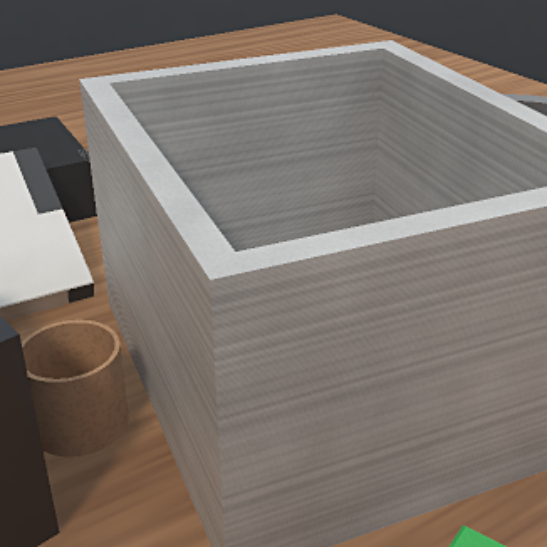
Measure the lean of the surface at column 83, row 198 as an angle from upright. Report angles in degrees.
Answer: 0
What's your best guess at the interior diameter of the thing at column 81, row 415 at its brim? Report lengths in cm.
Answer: 3
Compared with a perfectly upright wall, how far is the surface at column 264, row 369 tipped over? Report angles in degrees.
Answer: 0
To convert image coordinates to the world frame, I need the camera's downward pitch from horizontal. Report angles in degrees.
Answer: 32
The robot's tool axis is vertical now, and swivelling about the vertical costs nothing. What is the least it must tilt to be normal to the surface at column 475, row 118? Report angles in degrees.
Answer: 90
